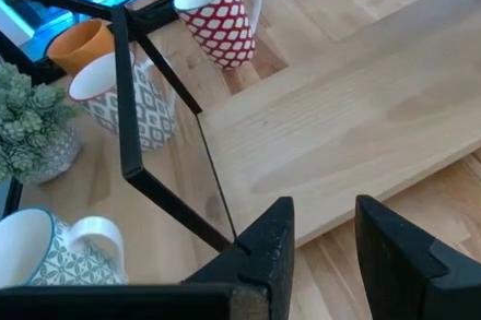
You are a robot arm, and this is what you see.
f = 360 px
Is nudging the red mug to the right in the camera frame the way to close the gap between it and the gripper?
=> yes
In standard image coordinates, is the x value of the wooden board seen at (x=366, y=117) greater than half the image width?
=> yes
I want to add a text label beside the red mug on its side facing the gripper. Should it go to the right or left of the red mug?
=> right
